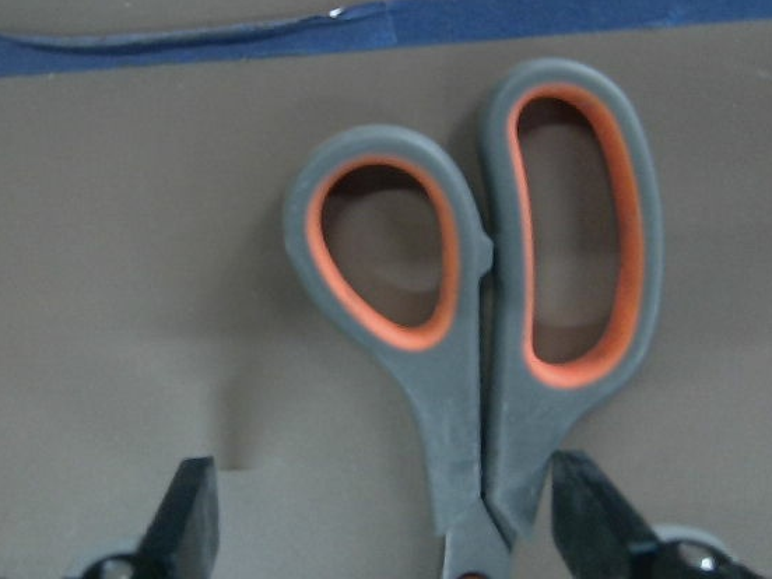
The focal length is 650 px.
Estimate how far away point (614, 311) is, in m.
0.150
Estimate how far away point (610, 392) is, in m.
0.152
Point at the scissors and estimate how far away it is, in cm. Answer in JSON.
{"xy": [492, 417], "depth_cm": 15.1}
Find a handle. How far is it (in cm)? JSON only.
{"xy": [546, 393], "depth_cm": 14.9}
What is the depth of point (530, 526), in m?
0.157
